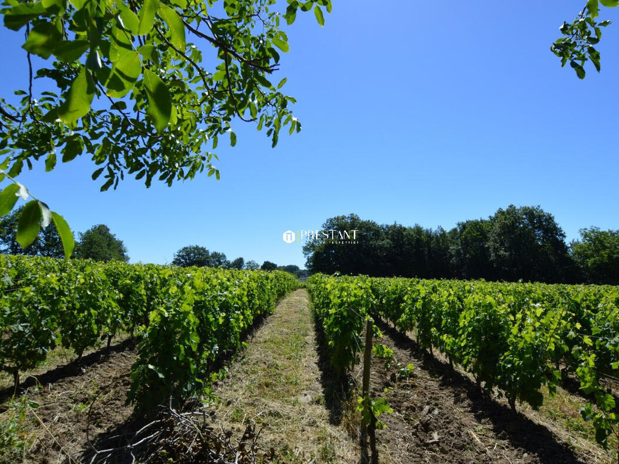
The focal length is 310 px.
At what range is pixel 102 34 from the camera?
2.85 feet

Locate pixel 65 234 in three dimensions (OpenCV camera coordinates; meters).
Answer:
(-0.50, 0.01, 0.67)

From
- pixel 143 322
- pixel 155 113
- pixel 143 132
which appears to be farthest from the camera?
pixel 143 322

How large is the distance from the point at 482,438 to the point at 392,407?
1386 millimetres

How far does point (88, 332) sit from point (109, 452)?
10.6ft

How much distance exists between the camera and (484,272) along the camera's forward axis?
4930 centimetres

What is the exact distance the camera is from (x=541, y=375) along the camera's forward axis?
4.26m

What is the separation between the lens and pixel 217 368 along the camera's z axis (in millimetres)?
6707

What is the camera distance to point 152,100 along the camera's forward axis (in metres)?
0.77

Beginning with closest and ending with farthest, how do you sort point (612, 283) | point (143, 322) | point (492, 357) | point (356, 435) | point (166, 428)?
point (166, 428), point (356, 435), point (492, 357), point (143, 322), point (612, 283)

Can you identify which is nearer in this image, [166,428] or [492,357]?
[166,428]

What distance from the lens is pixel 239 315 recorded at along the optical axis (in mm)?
6386

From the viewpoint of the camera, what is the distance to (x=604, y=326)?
15.2 ft

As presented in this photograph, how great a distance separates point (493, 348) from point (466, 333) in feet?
1.74

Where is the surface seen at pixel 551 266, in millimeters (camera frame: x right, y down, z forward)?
(35521, 5100, 44685)

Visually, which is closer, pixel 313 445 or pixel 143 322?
pixel 313 445

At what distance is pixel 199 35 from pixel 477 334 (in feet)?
19.9

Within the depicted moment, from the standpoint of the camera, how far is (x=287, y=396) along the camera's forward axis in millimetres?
5292

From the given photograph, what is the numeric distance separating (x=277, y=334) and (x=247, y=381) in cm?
454

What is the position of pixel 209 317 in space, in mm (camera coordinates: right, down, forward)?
(-1619, 1395, 5156)

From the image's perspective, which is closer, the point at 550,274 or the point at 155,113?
the point at 155,113

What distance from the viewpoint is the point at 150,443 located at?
3.37m

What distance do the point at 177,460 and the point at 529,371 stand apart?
15.1 ft
